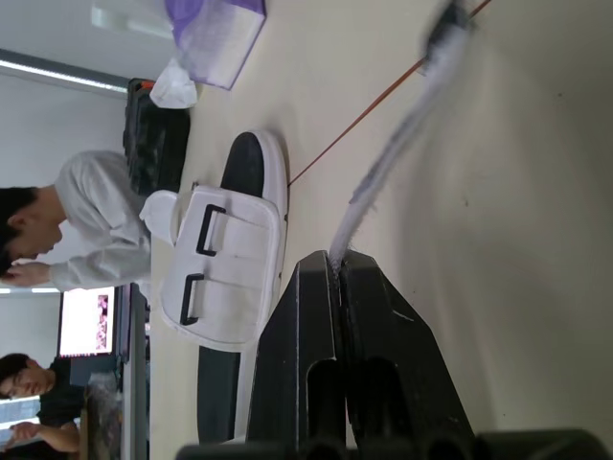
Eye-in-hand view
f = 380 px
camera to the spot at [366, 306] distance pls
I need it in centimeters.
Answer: The camera is 6.9 cm from the spot at [366, 306].
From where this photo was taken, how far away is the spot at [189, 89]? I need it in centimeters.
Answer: 53.3 cm or so.
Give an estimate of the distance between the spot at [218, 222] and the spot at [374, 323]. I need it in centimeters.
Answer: They're about 21.0 cm apart.
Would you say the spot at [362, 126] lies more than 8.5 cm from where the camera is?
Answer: Yes
